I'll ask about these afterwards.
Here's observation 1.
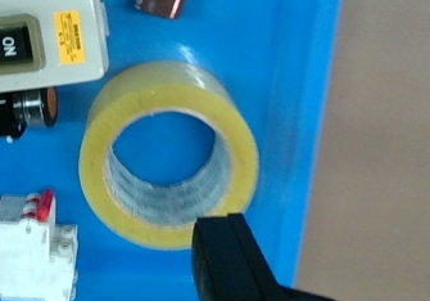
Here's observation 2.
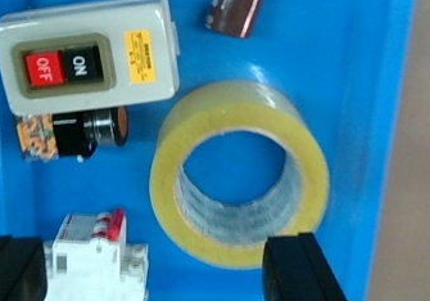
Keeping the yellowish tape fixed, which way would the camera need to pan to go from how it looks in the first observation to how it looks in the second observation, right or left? Left.
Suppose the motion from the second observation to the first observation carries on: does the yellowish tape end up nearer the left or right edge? Left.
